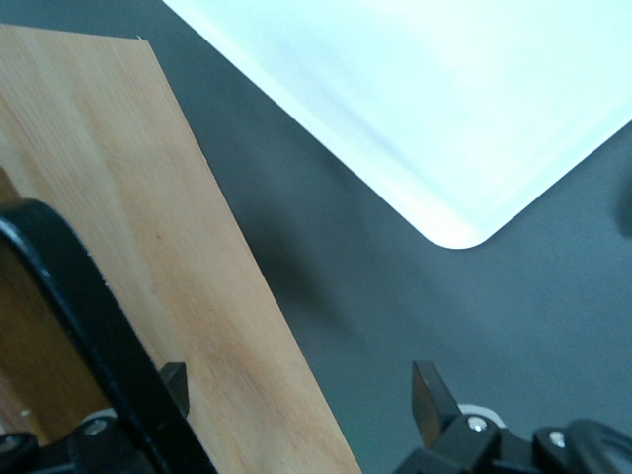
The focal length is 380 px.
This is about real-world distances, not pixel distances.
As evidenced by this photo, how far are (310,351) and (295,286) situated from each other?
8.6cm

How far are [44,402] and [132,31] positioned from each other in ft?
1.247

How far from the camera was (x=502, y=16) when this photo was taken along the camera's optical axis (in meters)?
0.251

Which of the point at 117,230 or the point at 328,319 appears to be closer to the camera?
the point at 117,230

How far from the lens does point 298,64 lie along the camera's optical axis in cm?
32.1

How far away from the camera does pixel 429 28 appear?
0.271 metres

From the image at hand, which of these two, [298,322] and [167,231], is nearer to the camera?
[167,231]

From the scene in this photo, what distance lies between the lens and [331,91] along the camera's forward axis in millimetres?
318

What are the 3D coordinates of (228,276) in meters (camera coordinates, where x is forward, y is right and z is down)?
(0.202, -0.049, 0.021)

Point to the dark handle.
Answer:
(79, 316)

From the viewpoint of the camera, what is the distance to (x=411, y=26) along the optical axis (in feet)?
0.903

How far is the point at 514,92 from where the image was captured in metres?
0.264

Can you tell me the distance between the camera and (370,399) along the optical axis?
438mm

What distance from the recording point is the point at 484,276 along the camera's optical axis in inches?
12.78

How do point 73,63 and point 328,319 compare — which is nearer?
point 73,63

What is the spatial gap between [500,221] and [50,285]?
29.5 centimetres

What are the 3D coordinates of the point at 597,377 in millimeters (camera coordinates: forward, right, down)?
(316, 232, 118)

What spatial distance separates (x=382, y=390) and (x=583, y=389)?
0.190 m
